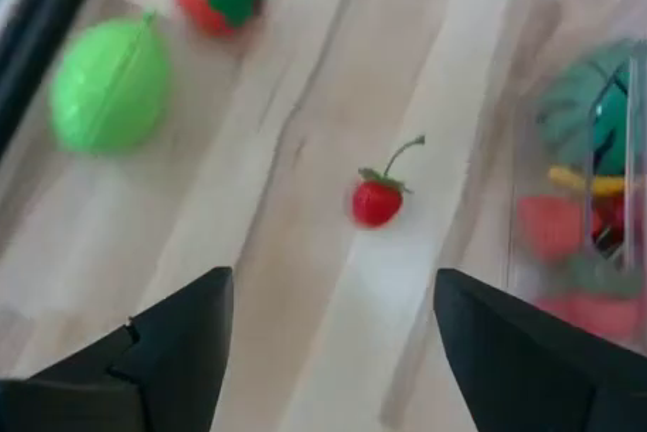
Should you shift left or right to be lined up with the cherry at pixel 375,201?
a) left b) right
b) right
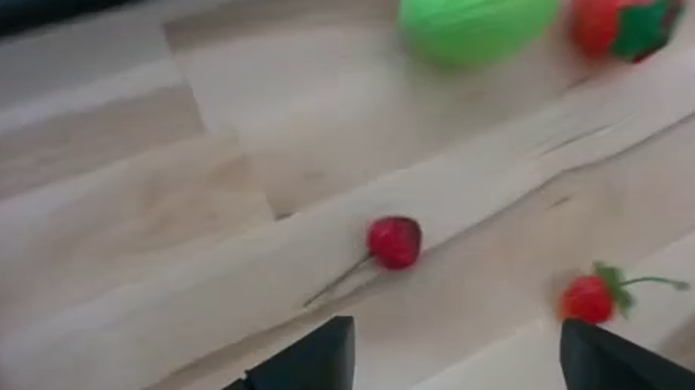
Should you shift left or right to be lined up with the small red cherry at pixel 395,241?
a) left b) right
a) left
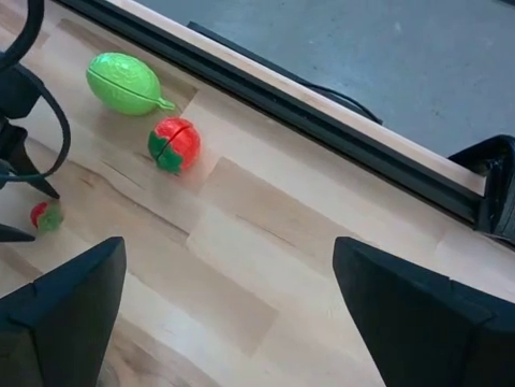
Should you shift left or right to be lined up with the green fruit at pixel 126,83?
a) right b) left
b) left
